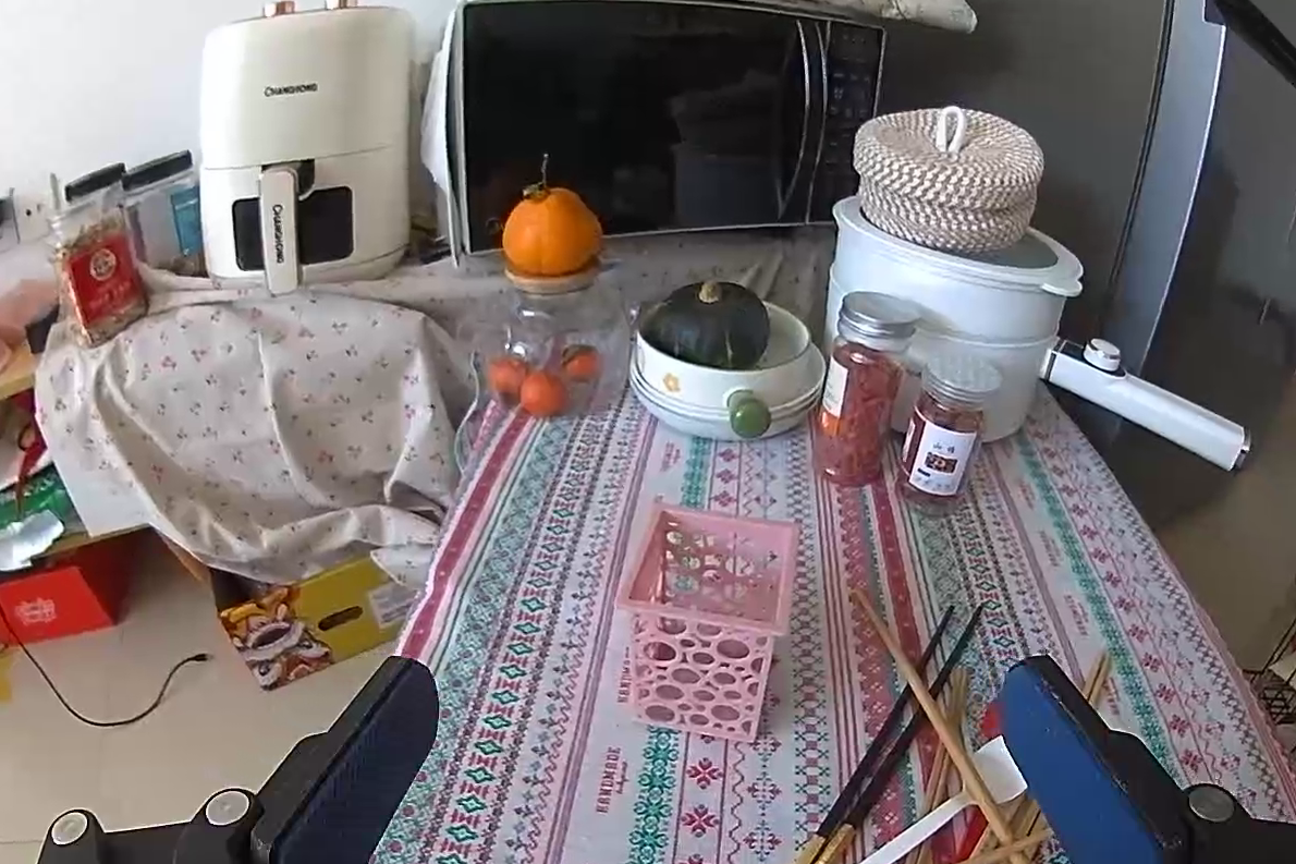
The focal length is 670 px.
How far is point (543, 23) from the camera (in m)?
0.484
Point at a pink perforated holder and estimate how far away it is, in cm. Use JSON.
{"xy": [687, 660], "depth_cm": 31.7}
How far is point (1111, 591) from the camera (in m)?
0.462
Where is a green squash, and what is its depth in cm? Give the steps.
Position in the image: (718, 326)
Edges: (645, 314), (771, 331)
Size in pixels = sqrt((771 - 645)^2 + (331 - 314)^2) = 127 px
True size ≈ 11.0 cm
Distance from the camera = focal length * true size / size in pixels = 670 * 11.0 / 127 = 58.0 cm
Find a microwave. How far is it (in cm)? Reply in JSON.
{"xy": [681, 105], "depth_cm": 59.6}
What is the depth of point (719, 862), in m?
0.288
